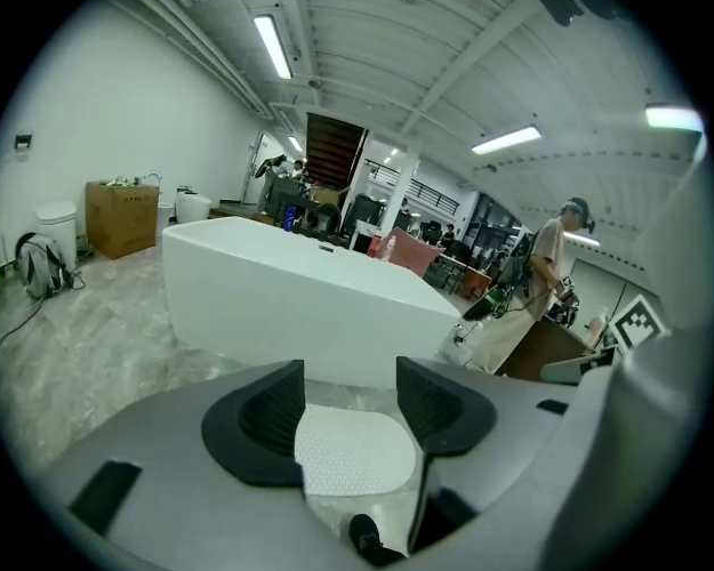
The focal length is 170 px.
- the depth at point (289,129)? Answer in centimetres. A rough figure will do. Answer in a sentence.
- Point (289,129) sits 326 centimetres from the camera.
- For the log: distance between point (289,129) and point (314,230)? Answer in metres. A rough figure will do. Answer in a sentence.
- A string stretched from point (289,129) to point (314,230) would measure 3.12 metres.
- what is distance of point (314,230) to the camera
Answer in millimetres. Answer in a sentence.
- From the lens, point (314,230) is about 2965 millimetres away.
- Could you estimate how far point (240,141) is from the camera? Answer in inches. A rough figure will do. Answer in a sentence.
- Point (240,141) appears at a camera distance of 101 inches.
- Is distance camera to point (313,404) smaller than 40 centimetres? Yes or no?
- No
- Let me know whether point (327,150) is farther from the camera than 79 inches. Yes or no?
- Yes
